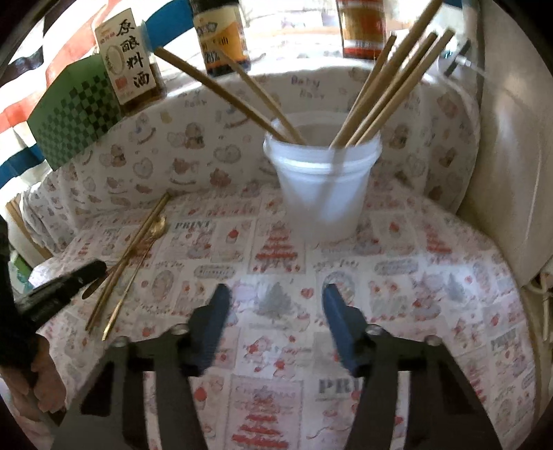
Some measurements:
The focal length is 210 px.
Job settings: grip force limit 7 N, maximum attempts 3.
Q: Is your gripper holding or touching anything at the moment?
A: No, the black fingers are open with nothing held between them.
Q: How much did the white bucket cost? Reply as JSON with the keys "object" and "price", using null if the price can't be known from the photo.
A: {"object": "white bucket", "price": null}
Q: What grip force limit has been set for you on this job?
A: The grip force limit is 7 N.
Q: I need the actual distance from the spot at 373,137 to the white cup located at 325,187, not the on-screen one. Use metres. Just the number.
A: 0.056
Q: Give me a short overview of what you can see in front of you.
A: A white bucket with several long wooden sticks or utensil handles in it stands on a surface covered with printed cloth. More wooden utensils lie on the left, near another black gripper. Along the back are some bottles or jars and a green patterned object.
